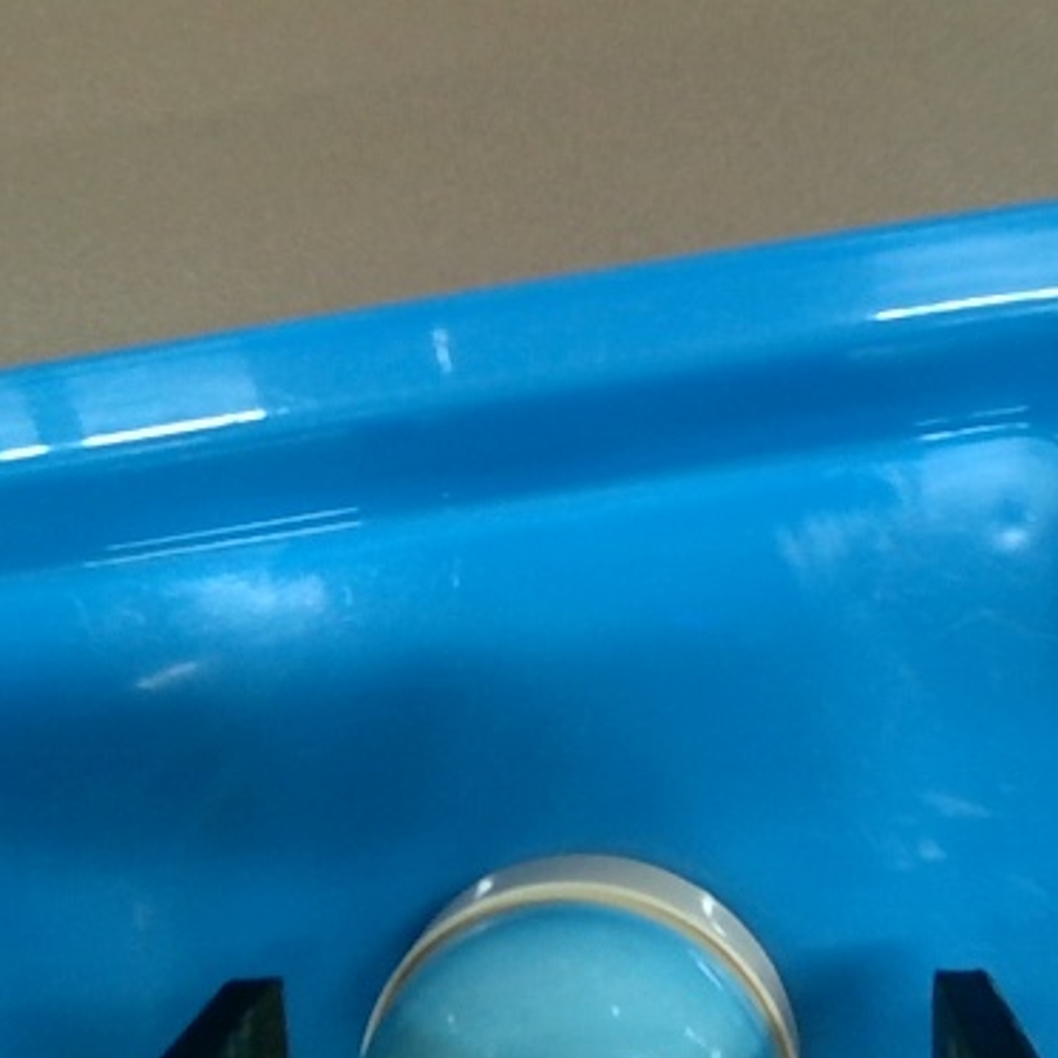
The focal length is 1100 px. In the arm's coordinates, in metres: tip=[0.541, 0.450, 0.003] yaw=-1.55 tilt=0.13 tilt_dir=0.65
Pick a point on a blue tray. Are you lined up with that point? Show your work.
Blue tray: pixel (911, 582)
Where the gripper would land: (609, 993)
Gap right in the picture ≈ 0.046 m
Gap up in the picture ≈ 0.061 m
Picture right, in the arm's axes = (cos(yaw), sin(yaw)) = (cos(-1.55), sin(-1.55)) = (0.021, -1.000)
Picture up, in the arm's axes = (-sin(yaw), cos(yaw)) = (1.000, 0.021)
Move = gap right × picture right + gap up × picture up = 0.046 × (0.021, -1.000) + 0.061 × (1.000, 0.021) = (0.062, -0.045) m
Target = tip + move = (0.541, 0.450) + (0.062, -0.045) = (0.603, 0.405) m
Distance to move = √(0.062² + (-0.045)²) = 0.077 m
Lined up (within 0.02 m)? 0.077 ≥ 0.02, so no
